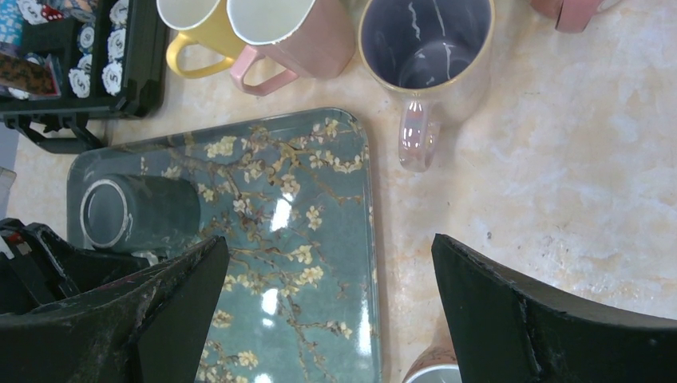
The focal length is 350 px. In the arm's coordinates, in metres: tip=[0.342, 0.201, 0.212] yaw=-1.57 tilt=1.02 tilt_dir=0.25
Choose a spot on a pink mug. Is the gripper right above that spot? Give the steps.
Pink mug: at (572, 17)
Spot straight below the gripper: (407, 236)
Offset right in the picture ≈ 0.120 m
Offset up in the picture ≈ 0.135 m
Picture right, in the arm's axes = (cos(yaw), sin(yaw)) = (cos(-1.57), sin(-1.57)) = (0.001, -1.000)
Picture up, in the arm's axes = (-sin(yaw), cos(yaw)) = (1.000, 0.001)
Move = offset right × picture right + offset up × picture up = 0.120 × (0.001, -1.000) + 0.135 × (1.000, 0.001) = (0.135, -0.120) m
Target = tip + move = (0.342, 0.201) + (0.135, -0.120) = (0.477, 0.081) m
Length of the move = √(0.135² + (-0.120)²) = 0.181 m
Lined up (within 0.02 m)? 0.181 ≥ 0.02, so no
